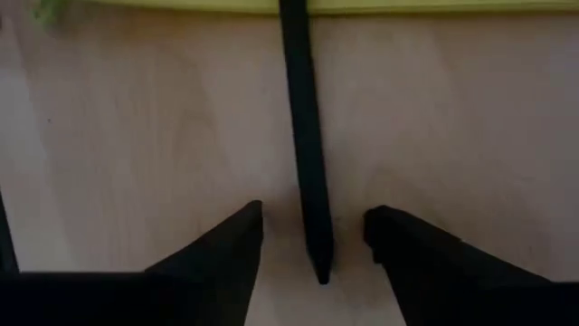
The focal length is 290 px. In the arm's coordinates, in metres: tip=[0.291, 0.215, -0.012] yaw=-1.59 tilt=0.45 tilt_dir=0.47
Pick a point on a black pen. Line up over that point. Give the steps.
Black pen: pixel (306, 136)
Going straight down, the gripper lands at: (319, 214)
Offset right in the image ≈ -0.004 m
Offset up in the image ≈ 0.028 m
Image right, in the arm's axes = (cos(yaw), sin(yaw)) = (cos(-1.59), sin(-1.59)) = (-0.019, -1.000)
Image up, in the arm's axes = (-sin(yaw), cos(yaw)) = (1.000, -0.019)
Move = offset right · image right + offset up · image up = -0.004 · (-0.019, -1.000) + 0.028 · (1.000, -0.019) = (0.028, 0.003) m
Target = tip + move = (0.291, 0.215) + (0.028, 0.003) = (0.319, 0.218) m
Length of the move = √(0.028² + 0.003²) = 0.028 m
Lined up before moving (within 0.02 m)? 0.028 ≥ 0.02, so no
